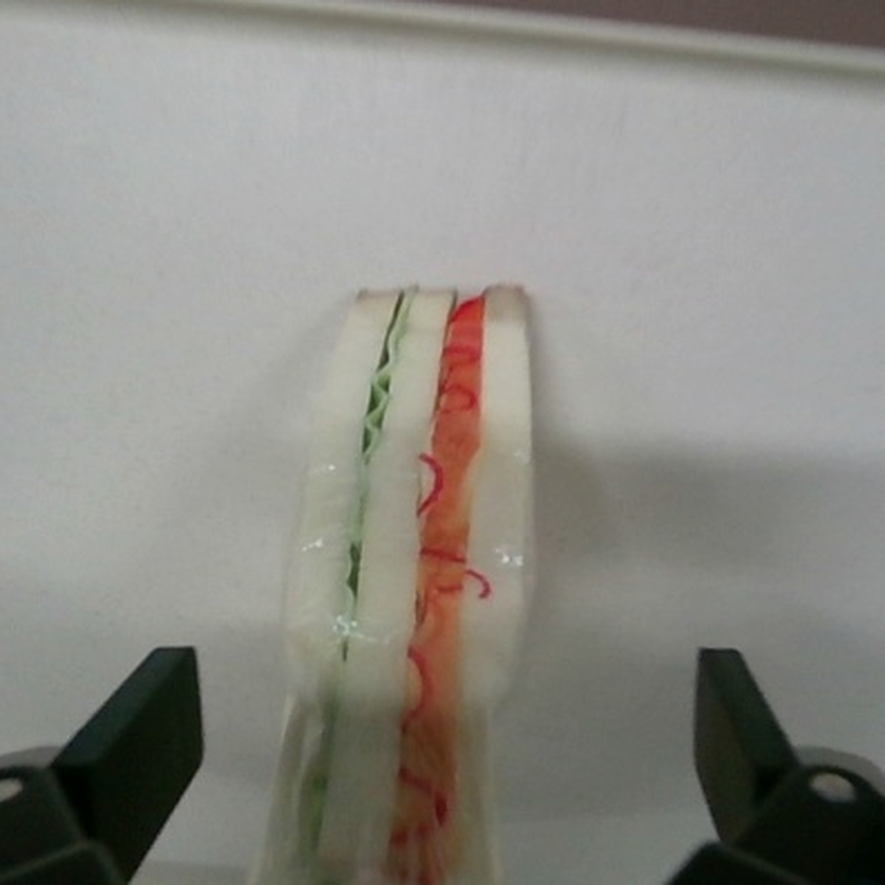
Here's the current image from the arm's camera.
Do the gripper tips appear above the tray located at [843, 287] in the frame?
no
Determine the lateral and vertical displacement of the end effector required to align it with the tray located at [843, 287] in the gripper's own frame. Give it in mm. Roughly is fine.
right 101, up 67
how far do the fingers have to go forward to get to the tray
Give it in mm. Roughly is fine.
84
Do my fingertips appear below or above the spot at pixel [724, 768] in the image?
above
